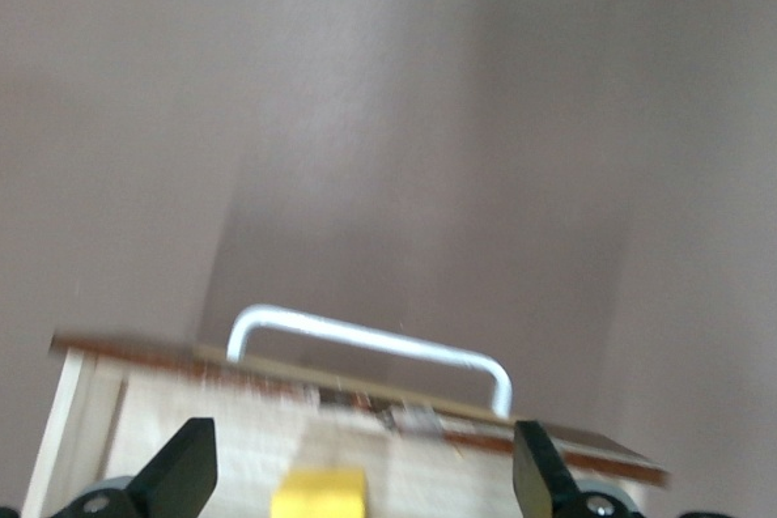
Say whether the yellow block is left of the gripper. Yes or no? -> Yes
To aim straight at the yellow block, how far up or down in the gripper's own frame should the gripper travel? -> Down: 95 mm
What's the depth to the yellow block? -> ~295 mm
